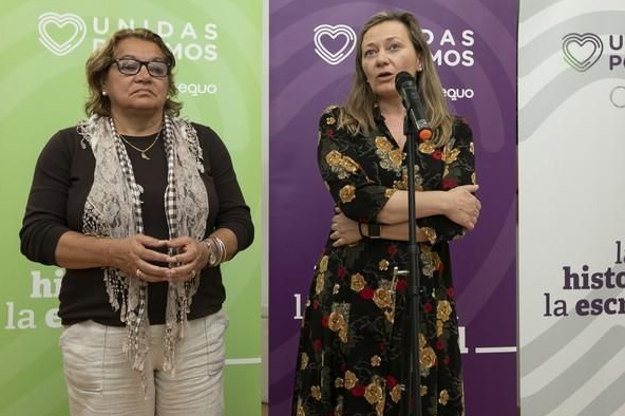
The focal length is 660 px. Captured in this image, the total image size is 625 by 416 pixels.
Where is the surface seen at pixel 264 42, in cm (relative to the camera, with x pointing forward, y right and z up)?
(272, -20, 68)

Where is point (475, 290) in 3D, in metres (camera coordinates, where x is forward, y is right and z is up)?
(2.85, 0.70, -0.36)

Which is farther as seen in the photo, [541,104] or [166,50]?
[541,104]

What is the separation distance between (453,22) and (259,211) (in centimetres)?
116

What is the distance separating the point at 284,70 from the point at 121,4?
0.69m

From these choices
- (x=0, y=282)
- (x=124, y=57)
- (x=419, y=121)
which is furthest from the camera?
(x=0, y=282)

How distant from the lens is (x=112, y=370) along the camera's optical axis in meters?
1.83

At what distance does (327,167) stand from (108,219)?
0.66 m

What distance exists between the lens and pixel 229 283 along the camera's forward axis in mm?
2653

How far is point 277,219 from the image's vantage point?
2711 millimetres

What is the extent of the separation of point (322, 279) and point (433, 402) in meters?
0.49

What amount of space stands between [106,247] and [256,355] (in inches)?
42.3

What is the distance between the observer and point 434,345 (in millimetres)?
1962

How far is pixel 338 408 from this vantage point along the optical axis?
79.5 inches

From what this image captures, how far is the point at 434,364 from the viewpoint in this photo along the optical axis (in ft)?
6.42

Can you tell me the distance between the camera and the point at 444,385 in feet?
6.52

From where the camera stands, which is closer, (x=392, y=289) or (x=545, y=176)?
(x=392, y=289)

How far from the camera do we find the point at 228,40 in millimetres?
2689

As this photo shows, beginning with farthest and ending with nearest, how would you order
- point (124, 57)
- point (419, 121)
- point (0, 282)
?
1. point (0, 282)
2. point (124, 57)
3. point (419, 121)

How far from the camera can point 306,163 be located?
2.74 meters

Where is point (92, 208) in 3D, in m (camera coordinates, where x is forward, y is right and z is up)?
(1.84, -0.61, 0.00)

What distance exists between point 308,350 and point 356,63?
37.5 inches
